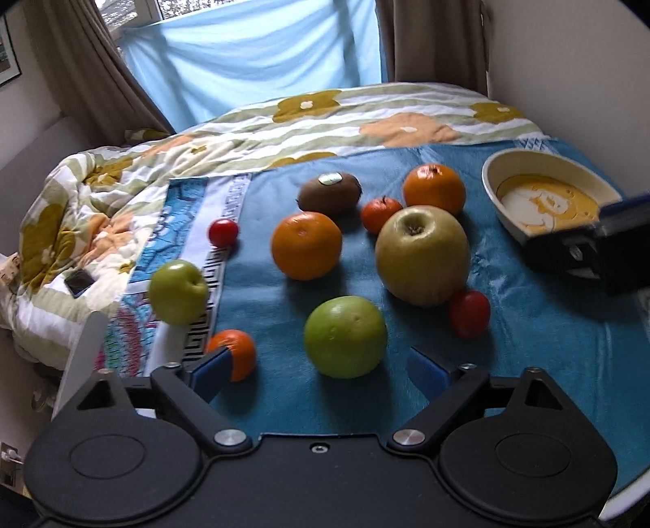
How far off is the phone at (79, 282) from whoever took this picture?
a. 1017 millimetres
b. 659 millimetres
b
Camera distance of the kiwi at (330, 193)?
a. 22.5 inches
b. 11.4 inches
b
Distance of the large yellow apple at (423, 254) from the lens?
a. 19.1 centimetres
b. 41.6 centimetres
a
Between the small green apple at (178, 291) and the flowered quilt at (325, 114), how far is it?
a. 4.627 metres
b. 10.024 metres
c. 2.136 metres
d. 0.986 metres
d
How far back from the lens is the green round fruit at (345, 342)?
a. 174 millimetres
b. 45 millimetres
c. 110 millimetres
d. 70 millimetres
a
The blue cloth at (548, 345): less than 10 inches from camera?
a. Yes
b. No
a
